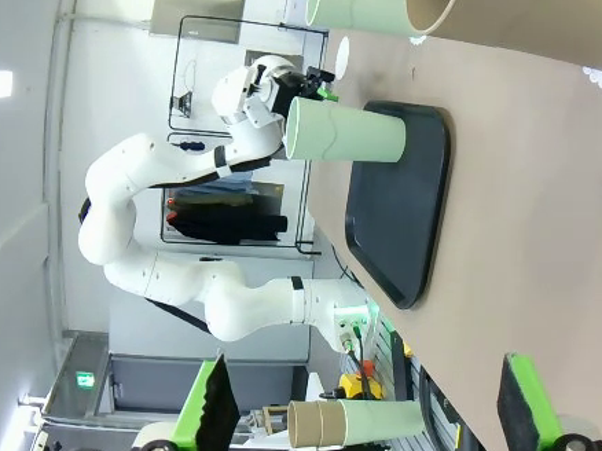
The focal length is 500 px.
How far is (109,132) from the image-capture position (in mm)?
4428

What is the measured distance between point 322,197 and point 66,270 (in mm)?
4239

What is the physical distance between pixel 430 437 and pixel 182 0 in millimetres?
4494

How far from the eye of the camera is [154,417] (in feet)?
16.044

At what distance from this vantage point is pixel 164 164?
981 millimetres

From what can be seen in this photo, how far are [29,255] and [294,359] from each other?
3.052 meters

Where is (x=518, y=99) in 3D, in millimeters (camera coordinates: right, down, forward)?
(202, -120, 428)

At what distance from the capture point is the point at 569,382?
336mm

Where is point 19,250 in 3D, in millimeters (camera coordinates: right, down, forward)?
(-2180, 186, 3456)

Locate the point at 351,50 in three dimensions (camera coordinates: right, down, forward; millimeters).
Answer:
(99, -366, 999)

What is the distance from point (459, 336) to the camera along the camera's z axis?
1.668 ft

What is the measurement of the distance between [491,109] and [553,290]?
0.671 ft

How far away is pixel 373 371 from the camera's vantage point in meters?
1.114

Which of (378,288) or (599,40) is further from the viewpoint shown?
(378,288)

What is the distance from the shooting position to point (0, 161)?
3.039 metres

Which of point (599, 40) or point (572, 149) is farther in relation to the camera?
point (572, 149)

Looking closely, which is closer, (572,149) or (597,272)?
(597,272)

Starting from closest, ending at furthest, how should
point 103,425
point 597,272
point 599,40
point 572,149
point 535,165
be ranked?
point 599,40, point 597,272, point 572,149, point 535,165, point 103,425

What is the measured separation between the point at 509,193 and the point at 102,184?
2.657 ft

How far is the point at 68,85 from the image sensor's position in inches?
167.15

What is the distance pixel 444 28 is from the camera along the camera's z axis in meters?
0.260

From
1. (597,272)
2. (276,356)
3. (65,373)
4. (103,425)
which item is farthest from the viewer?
(276,356)

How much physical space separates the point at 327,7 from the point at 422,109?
0.583 feet
